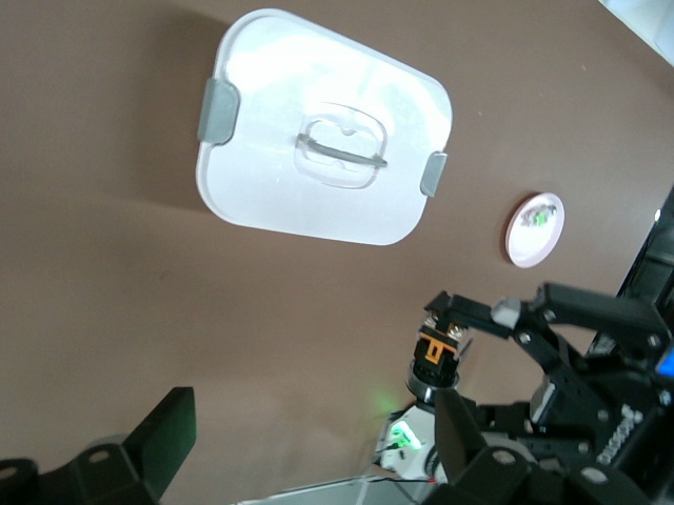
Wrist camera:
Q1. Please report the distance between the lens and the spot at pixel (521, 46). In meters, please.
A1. Looks like 0.767 m.

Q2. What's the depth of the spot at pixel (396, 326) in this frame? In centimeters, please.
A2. I'd say 89.1 cm.

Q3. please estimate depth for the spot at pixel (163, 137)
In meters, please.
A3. Maybe 0.548 m.

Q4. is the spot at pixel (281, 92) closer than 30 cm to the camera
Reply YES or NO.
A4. NO

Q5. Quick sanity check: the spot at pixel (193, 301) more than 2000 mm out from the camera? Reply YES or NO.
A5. NO

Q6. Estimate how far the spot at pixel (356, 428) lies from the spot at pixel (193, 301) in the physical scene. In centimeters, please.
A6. Roughly 52.9 cm in a straight line.

